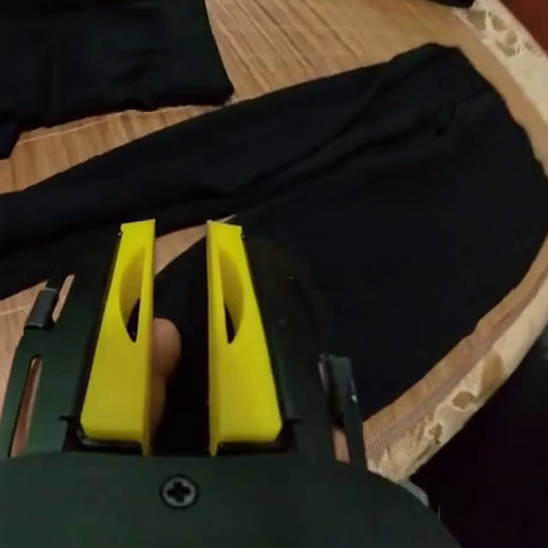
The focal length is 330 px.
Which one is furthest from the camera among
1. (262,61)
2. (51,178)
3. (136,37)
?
(262,61)

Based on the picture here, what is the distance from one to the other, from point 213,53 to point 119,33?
14.0 centimetres

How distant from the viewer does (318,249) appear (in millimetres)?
368

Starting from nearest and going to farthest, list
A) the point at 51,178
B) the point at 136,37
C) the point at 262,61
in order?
the point at 51,178 → the point at 136,37 → the point at 262,61

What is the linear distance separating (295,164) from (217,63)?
0.181 m

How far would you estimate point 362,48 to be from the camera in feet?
1.874

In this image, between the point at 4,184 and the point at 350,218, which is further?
the point at 350,218

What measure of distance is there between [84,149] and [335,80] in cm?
37.5

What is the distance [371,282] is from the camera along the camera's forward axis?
0.380m

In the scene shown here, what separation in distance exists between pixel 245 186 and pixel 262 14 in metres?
0.401

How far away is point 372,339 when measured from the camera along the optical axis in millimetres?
358

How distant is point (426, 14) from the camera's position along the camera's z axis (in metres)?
0.824

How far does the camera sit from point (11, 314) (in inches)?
9.26

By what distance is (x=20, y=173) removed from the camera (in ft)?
0.886

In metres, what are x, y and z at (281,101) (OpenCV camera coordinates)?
(0.018, -0.220, 0.400)

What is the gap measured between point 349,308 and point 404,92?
1.380ft

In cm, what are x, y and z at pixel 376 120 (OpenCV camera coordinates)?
(16.4, -22.0, 46.4)

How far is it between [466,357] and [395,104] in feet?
1.295

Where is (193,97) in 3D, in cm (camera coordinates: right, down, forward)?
(-9.1, -22.0, 36.9)

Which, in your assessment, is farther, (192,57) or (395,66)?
(395,66)

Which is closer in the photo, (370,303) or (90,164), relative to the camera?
(90,164)

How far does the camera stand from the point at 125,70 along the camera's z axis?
33.4 centimetres

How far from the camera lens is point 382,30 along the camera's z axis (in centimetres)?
64.4
